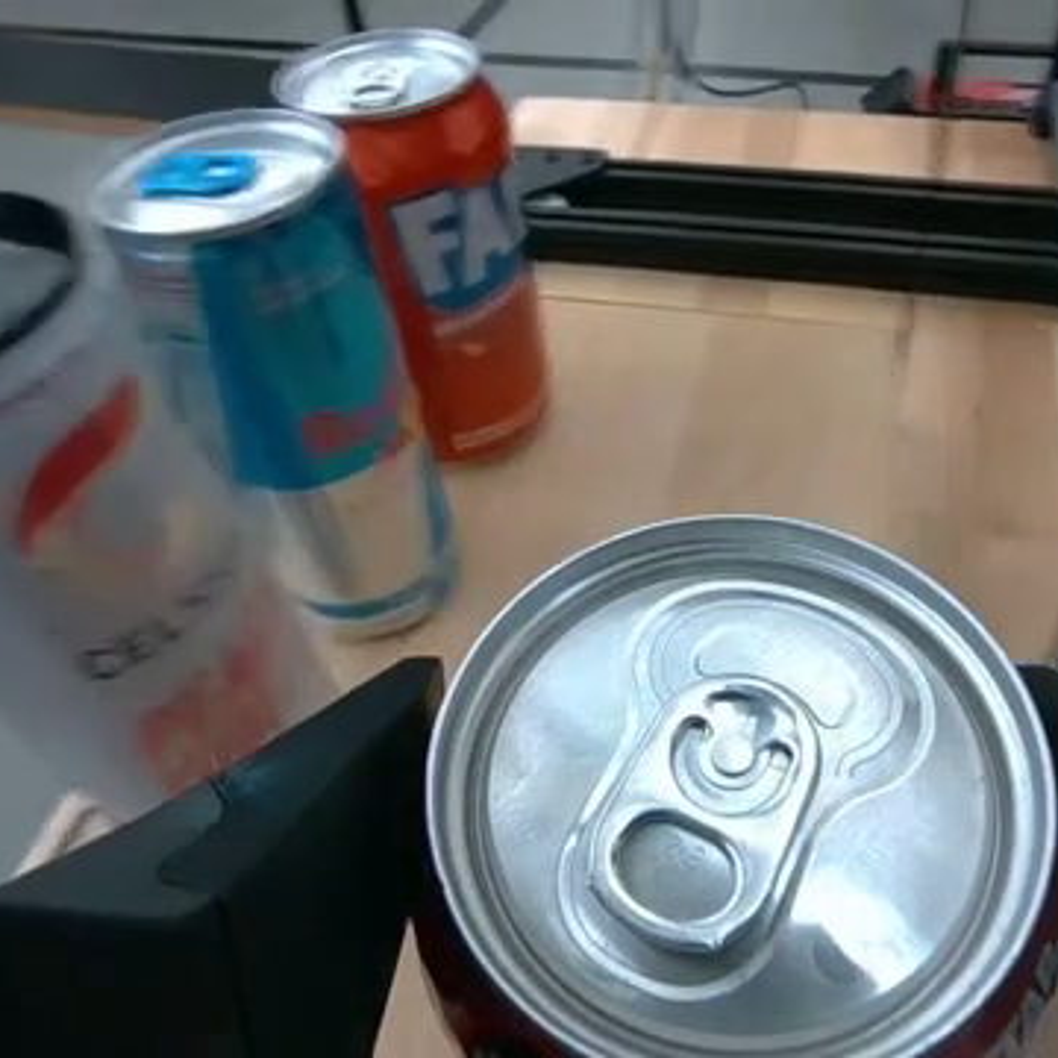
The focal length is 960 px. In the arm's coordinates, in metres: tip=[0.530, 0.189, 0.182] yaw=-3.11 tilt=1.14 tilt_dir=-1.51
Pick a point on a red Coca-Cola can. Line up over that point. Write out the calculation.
Red Coca-Cola can: pixel (745, 792)
Spot straight below the gripper: (728, 703)
Error right in the image ≈ 0.000 m
Error up in the image ≈ -0.022 m
Image right, in the arm's axes = (cos(yaw), sin(yaw)) = (cos(-3.11), sin(-3.11)) = (-1.000, -0.032)
Image up, in the arm's axes = (-sin(yaw), cos(yaw)) = (0.032, -1.000)
Move = error right × image right + error up × image up = 0.000 × (-1.000, -0.032) + (-0.022) × (0.032, -1.000) = (-0.001, 0.022) m
Goal = tip + move = (0.530, 0.189) + (-0.001, 0.022) = (0.529, 0.211) m
Distance to move = √((-0.001)² + 0.022²) = 0.022 m
Lined up before the move (within 0.02 m)? 0.022 ≥ 0.02, so no
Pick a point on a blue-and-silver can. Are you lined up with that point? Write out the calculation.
Blue-and-silver can: pixel (224, 204)
Spot straight below the gripper: (728, 703)
Error right in the image ≈ -0.092 m
Error up in the image ≈ 0.116 m
Image right, in the arm's axes = (cos(yaw), sin(yaw)) = (cos(-3.11), sin(-3.11)) = (-1.000, -0.032)
Image up, in the arm's axes = (-sin(yaw), cos(yaw)) = (0.032, -1.000)
Move = error right × image right + error up × image up = -0.092 × (-1.000, -0.032) + 0.116 × (0.032, -1.000) = (0.096, -0.113) m
Goal = tip + move = (0.530, 0.189) + (0.096, -0.113) = (0.626, 0.076) m
Distance to move = √(0.096² + (-0.113)²) = 0.148 m
Lined up (within 0.02 m)? 0.148 ≥ 0.02, so no
